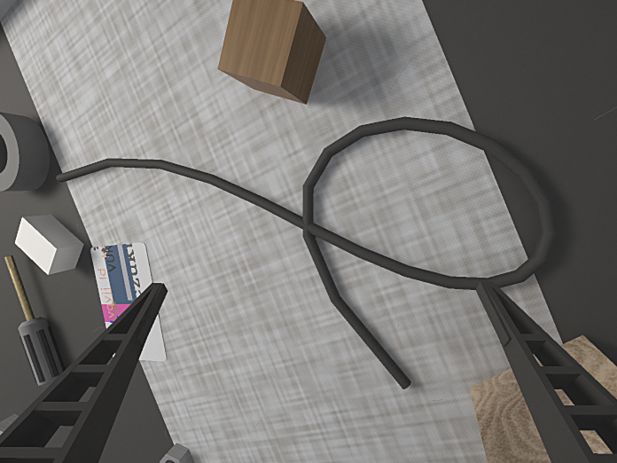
> Camera distance of the block at (272,45)? Measure in centimeters.
12.9cm
> Between the screwdriver at (36,336) and the nut at (178,457), how far is it? Measure in centimeters.
14.8cm
> Report the depth value at the spot at (378,191). Measure in centimeters.
15.5cm
